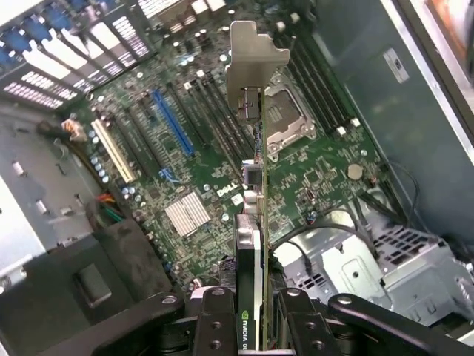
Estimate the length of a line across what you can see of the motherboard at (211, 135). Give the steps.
Real size ≈ 31.7 cm
Edge pixels: (109, 190), (331, 71)
Size in the image = √((331 - 109)² + (190 - 71)²) = 252 px
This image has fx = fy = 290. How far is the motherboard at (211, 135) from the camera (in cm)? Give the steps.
Depth = focal length · real size / size in the image = 290 · 31.7 / 252 = 36.5 cm
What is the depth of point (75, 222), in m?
0.28
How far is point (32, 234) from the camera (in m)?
0.23
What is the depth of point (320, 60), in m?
0.37
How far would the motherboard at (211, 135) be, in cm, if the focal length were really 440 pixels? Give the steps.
Depth = focal length · real size / size in the image = 440 · 31.7 / 252 = 55.3 cm
